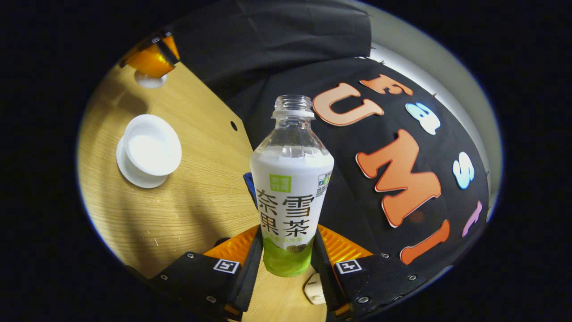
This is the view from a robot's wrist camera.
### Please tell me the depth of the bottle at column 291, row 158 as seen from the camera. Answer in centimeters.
8.0 centimeters

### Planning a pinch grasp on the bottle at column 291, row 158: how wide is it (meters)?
0.048 meters

